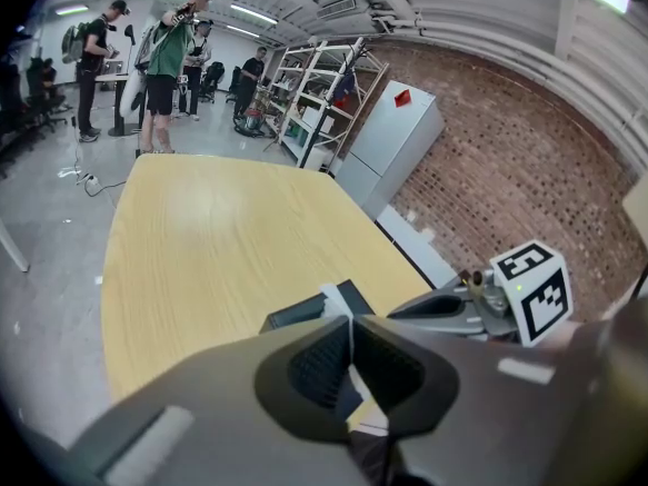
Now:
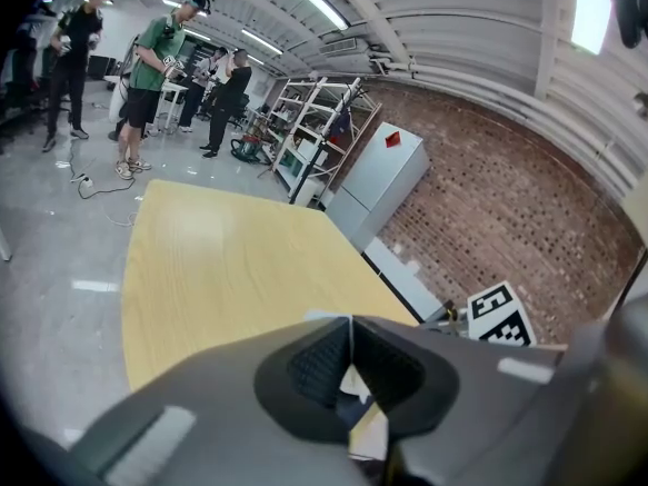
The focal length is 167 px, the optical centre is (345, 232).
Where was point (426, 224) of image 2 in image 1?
[441, 189]
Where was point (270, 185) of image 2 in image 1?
[277, 158]
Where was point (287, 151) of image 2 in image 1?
[291, 121]
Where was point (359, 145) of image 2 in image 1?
[367, 108]
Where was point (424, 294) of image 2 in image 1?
[438, 263]
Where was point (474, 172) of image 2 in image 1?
[492, 134]
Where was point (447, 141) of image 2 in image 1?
[462, 101]
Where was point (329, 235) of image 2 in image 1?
[333, 196]
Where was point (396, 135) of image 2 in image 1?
[406, 93]
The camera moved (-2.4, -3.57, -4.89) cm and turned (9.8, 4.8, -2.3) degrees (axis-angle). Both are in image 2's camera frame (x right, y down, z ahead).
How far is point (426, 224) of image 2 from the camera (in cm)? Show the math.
Same point in image 1: (441, 189)
Lens distortion: too large to triangulate
Depth ≈ 182.8 cm
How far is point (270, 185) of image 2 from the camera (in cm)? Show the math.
Same point in image 1: (277, 158)
Lens distortion: too large to triangulate
Depth ≈ 243.2 cm
